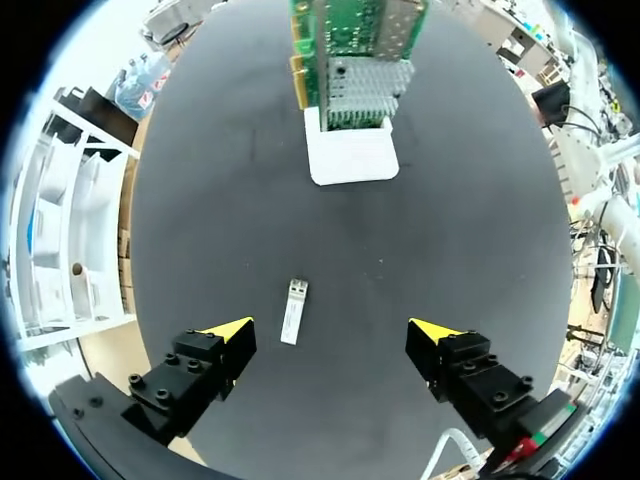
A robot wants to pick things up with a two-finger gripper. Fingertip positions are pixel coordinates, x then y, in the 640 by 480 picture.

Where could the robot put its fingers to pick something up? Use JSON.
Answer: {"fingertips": [[274, 307], [314, 316]]}

